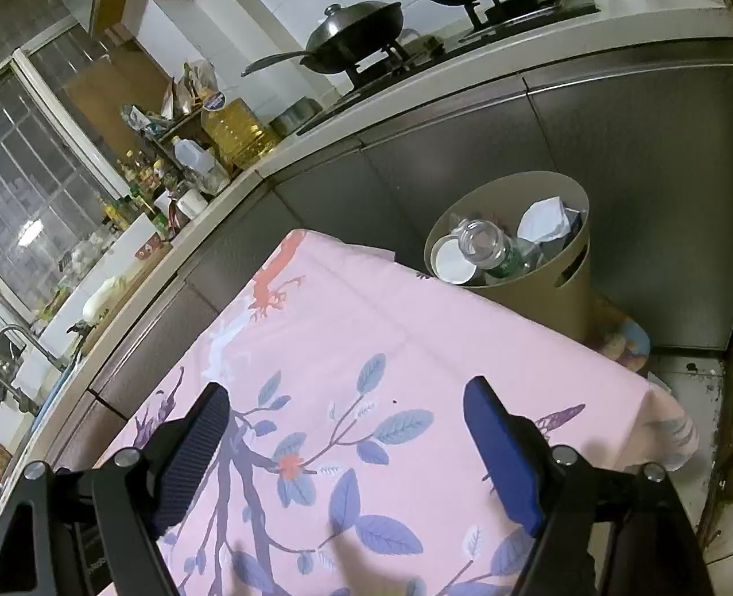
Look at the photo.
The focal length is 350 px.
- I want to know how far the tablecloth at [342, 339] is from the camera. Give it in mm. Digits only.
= 362
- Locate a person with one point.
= not in frame
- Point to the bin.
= [543, 304]
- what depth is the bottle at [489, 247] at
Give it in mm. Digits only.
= 298
